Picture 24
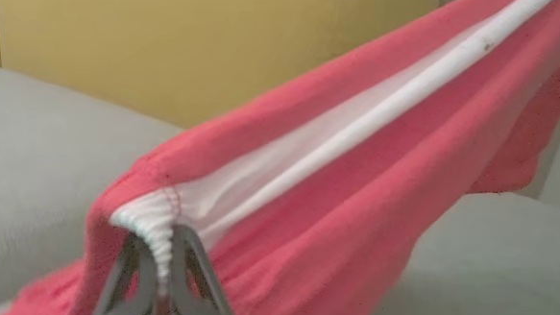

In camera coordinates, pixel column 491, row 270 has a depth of 15.3 in.
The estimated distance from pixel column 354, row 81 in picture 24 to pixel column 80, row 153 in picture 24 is 19.1 in.
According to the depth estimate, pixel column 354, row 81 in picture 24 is 5.9 in from the camera.
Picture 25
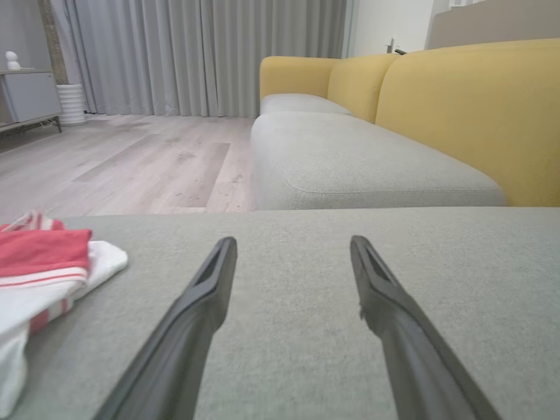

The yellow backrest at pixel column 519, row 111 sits 26.7 in from the camera.
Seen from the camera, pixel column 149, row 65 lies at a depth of 128.5 in.
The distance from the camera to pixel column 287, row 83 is 105.7 in.
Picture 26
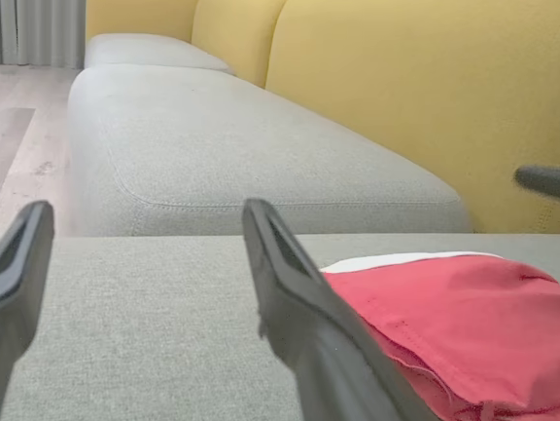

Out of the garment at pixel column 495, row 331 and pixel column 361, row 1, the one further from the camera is pixel column 361, row 1.
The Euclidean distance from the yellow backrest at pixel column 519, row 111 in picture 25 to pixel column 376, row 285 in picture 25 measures 34.1 in.
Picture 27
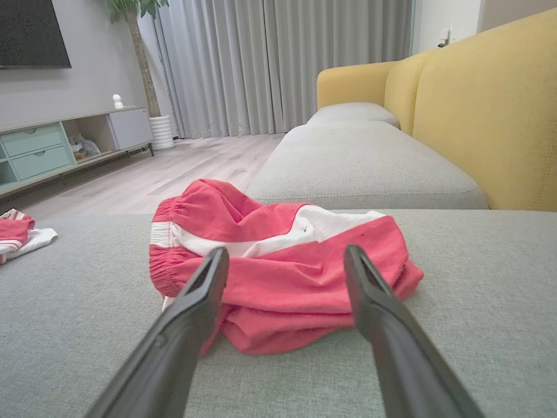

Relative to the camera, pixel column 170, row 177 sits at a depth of 88.1 in.
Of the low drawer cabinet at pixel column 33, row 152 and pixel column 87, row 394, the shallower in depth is pixel column 87, row 394.
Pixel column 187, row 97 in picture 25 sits 134.8 in from the camera.
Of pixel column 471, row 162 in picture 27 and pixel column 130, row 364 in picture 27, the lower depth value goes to pixel column 130, row 364 in picture 27.
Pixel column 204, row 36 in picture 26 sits 94.4 in from the camera.
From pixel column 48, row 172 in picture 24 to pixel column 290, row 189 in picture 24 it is 17.7 in.
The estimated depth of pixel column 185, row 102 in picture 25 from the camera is 135.8 in.
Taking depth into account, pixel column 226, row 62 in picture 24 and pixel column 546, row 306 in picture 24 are 21.7 in apart.
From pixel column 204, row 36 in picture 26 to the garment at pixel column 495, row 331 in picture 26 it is 92.9 in.
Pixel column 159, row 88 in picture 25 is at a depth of 132.3 in.
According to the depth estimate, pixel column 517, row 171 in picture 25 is 26.6 in from the camera.
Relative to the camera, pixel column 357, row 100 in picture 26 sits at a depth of 46.8 in.
